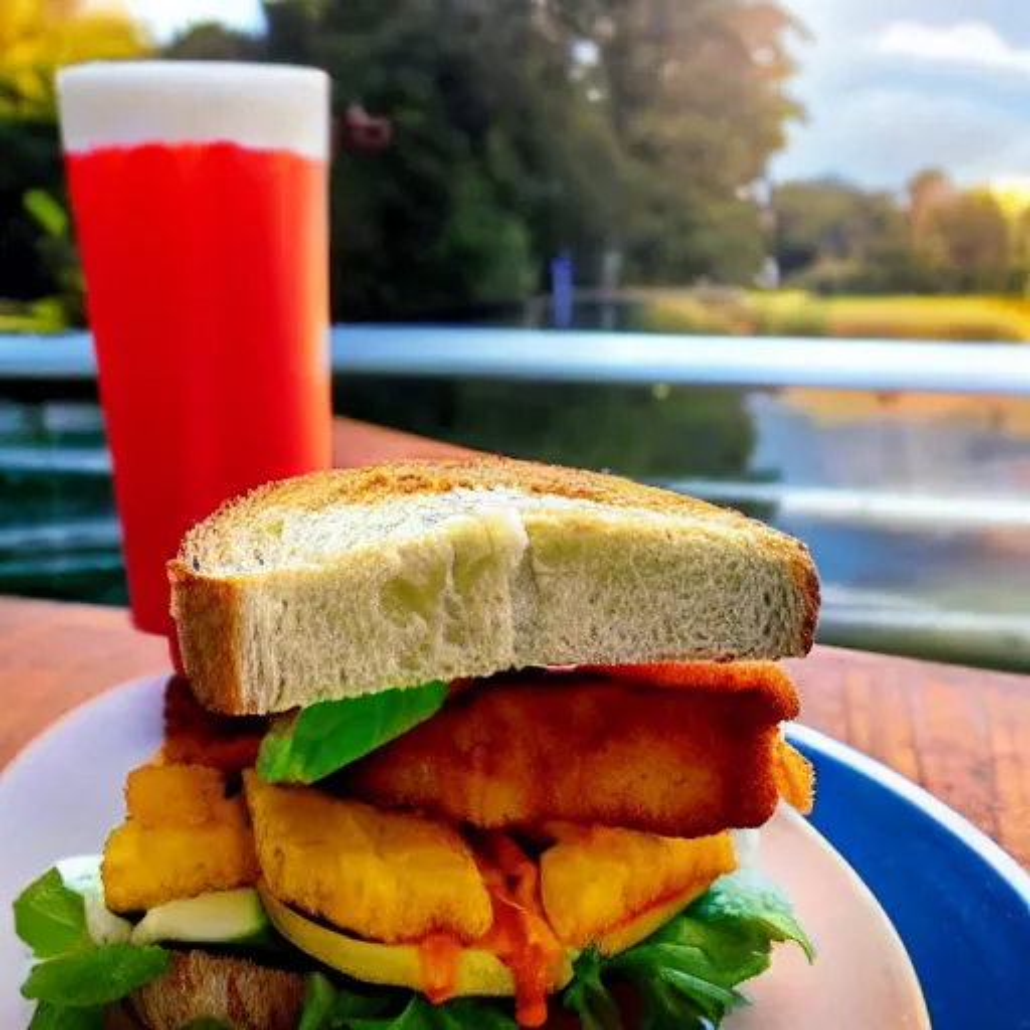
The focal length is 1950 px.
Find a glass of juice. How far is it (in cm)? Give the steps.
Position in the image: (200, 286)
Endpoints: (167, 632), (200, 65)
Span in the image = √((200 − 167)² + (632 − 65)²) = 568 px
Actual span ≈ 16.1 cm
Distance from the camera = focal length × actual span / span in the image = 1950 × 16.1 / 568 = 55.3 cm
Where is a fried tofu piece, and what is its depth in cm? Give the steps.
Position in the image: (596, 751)
Endpoints: (342, 775), (781, 739)
Span in the image = √((781 − 342)² + (775 − 739)²) = 440 px
Actual span ≈ 7.8 cm
Distance from the camera = focal length × actual span / span in the image = 1950 × 7.8 / 440 = 34.6 cm
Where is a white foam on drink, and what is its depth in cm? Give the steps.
Position in the image: (194, 105)
Endpoints: (59, 99), (328, 109)
Span in the image = √((328 − 59)² + (109 − 99)²) = 269 px
Actual span ≈ 7.4 cm
Distance from the camera = focal length × actual span / span in the image = 1950 × 7.4 / 269 = 53.6 cm
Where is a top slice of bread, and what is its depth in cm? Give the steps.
Position in the image: (471, 584)
Endpoints: (176, 596), (809, 566)
Span in the image = √((809 − 176)² + (596 − 566)²) = 634 px
Actual span ≈ 10.8 cm
Distance from the camera = focal length × actual span / span in the image = 1950 × 10.8 / 634 = 33.2 cm
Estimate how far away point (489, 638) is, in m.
0.329
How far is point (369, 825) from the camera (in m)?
0.340
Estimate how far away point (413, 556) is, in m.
0.324
